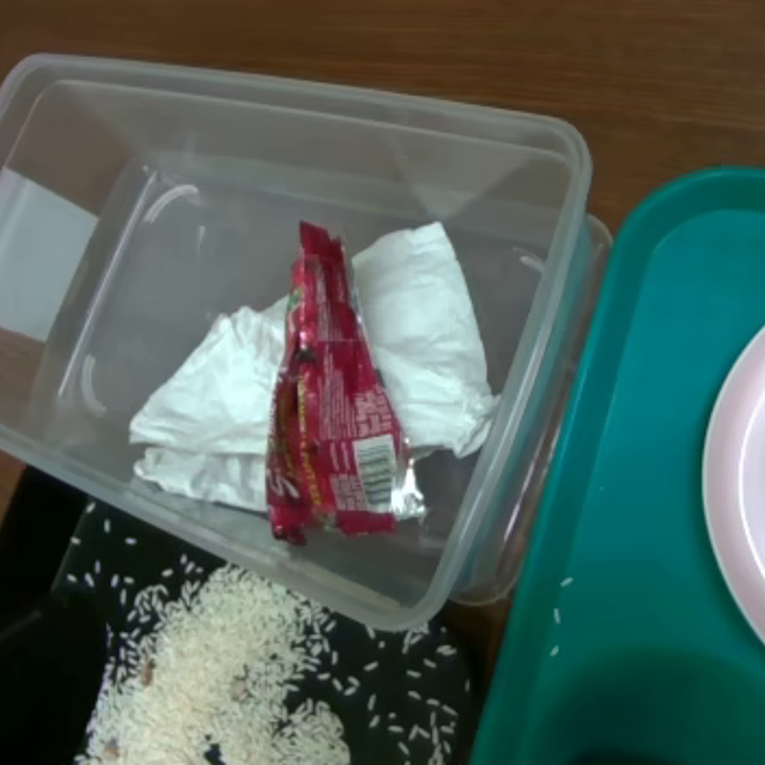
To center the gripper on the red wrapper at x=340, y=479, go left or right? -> Left.
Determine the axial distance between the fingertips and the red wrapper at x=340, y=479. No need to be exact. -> 7 inches.
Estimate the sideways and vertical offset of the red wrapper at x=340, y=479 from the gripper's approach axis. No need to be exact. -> Left by 2 inches / down by 4 inches.
